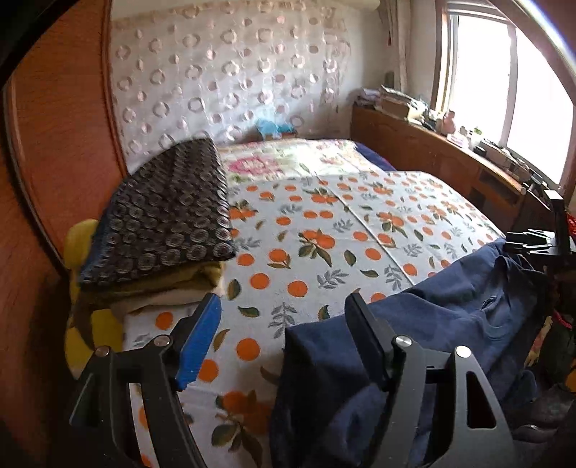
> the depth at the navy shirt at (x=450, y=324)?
About 13.8 cm
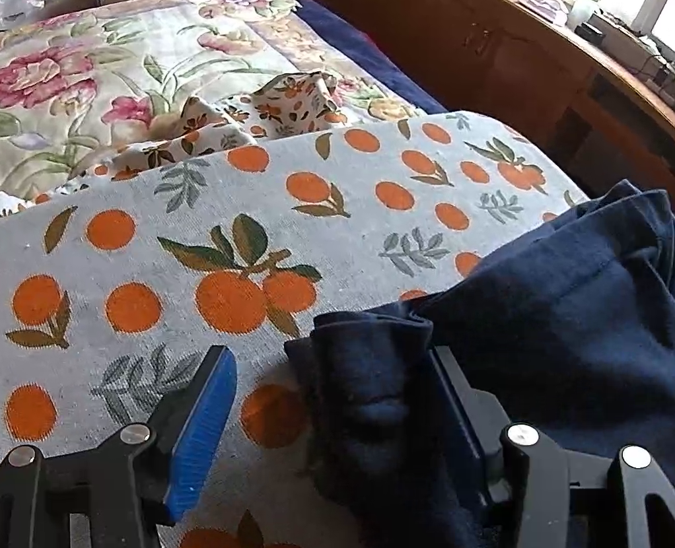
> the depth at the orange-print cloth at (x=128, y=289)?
About 12.0 cm
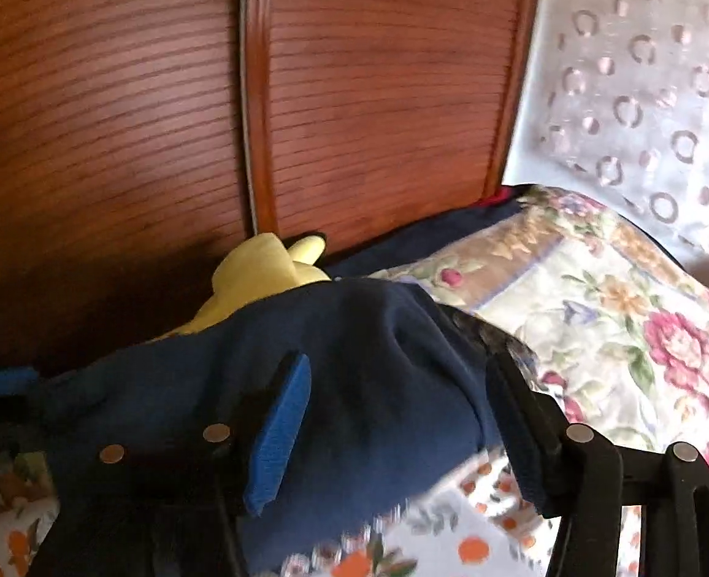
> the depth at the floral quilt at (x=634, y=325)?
About 62.9 cm
